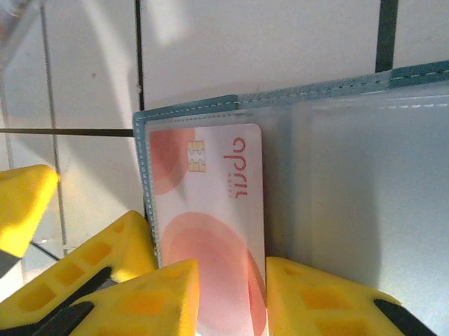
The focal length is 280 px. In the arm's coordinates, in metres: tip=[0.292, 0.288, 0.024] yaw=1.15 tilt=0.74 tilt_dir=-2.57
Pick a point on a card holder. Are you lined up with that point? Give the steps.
Card holder: pixel (351, 176)
Going straight down, the gripper lands at: (233, 271)
Error right in the image ≈ 0.036 m
Error up in the image ≈ 0.034 m
Image right, in the arm's axes = (cos(yaw), sin(yaw)) = (cos(1.15), sin(1.15)) = (0.408, 0.913)
Image up, in the arm's axes = (-sin(yaw), cos(yaw)) = (-0.913, 0.408)
Move = error right · image right + error up · image up = 0.036 · (0.408, 0.913) + 0.034 · (-0.913, 0.408) = (-0.016, 0.047) m
Target = tip + move = (0.292, 0.288) + (-0.016, 0.047) = (0.276, 0.335) m
Distance to move = √((-0.016)² + 0.047²) = 0.050 m
Lined up (within 0.02 m)? 0.050 ≥ 0.02, so no
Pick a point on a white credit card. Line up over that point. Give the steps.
White credit card: pixel (211, 190)
Going straight down, the gripper lands at: (233, 271)
Error right in the image ≈ -0.007 m
Error up in the image ≈ 0.028 m
Image right, in the arm's axes = (cos(yaw), sin(yaw)) = (cos(1.15), sin(1.15)) = (0.408, 0.913)
Image up, in the arm's axes = (-sin(yaw), cos(yaw)) = (-0.913, 0.408)
Move = error right · image right + error up · image up = -0.007 · (0.408, 0.913) + 0.028 · (-0.913, 0.408) = (-0.028, 0.005) m
Target = tip + move = (0.292, 0.288) + (-0.028, 0.005) = (0.264, 0.293) m
Distance to move = √((-0.028)² + 0.005²) = 0.028 m
Lined up to begin with (within 0.02 m)? 0.028 ≥ 0.02, so no
